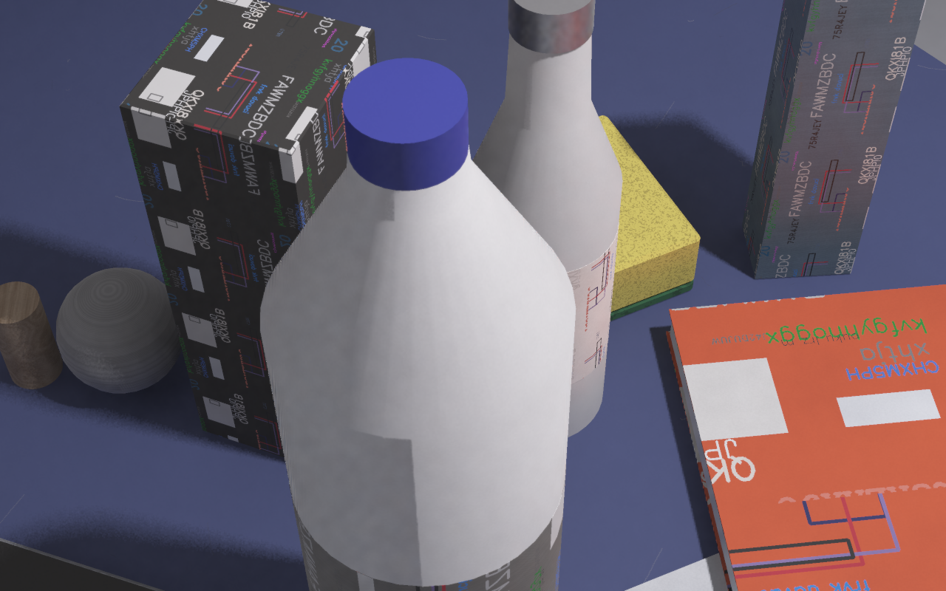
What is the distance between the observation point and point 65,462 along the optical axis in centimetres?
67.2

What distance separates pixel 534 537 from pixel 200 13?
0.775 feet

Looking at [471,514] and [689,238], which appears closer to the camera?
[471,514]

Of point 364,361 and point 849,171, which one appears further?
point 849,171

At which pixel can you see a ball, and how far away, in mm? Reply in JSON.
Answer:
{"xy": [118, 330], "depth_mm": 655}

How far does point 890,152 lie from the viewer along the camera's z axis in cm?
79.1

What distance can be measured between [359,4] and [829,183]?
31.6 centimetres

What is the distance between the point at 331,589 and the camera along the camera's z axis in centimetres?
48.0

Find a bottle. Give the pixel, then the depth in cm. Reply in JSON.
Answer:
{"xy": [420, 359], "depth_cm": 38.6}

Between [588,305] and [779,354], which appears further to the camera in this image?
[779,354]

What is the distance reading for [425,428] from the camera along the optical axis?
393 millimetres

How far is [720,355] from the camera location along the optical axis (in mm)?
681

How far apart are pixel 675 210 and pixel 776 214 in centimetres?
4.7

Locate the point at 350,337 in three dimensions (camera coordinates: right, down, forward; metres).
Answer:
(-0.031, 0.011, 0.387)

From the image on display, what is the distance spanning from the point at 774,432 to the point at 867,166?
12.8 centimetres

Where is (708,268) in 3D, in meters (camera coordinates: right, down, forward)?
(0.115, -0.013, 0.741)

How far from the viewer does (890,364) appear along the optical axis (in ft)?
2.22

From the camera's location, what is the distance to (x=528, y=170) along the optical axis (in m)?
0.56

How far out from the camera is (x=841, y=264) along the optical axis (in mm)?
731
